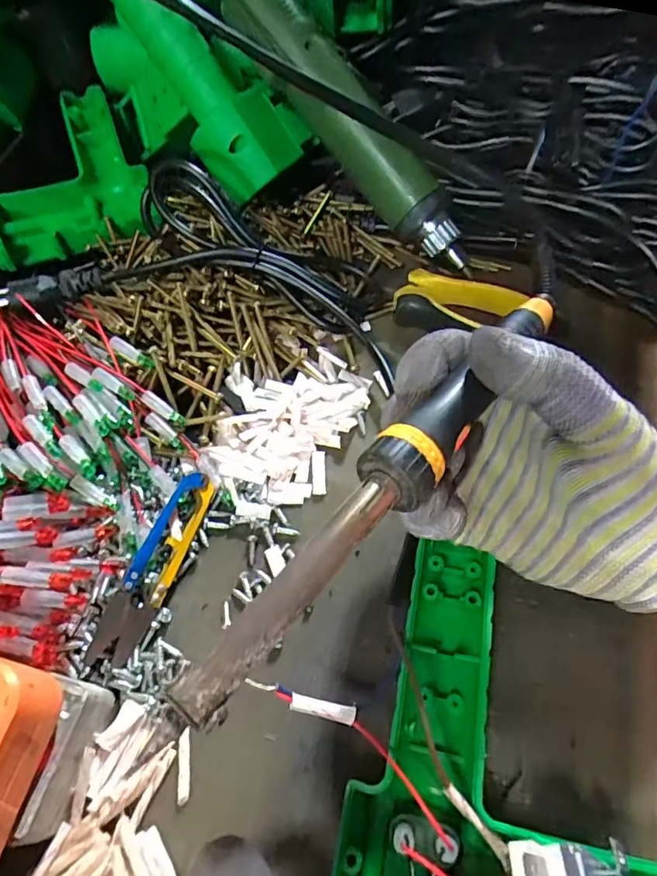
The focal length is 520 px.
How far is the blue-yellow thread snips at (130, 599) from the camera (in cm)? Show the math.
Edge pixels: (202, 473), (90, 667)
Real size ≈ 10.9 cm
Size in pixels = √((202 − 90)² + (667 − 473)²) = 224 px
Depth = focal length × real size ÷ size in pixels = 520 × 10.9 ÷ 224 = 25.3 cm
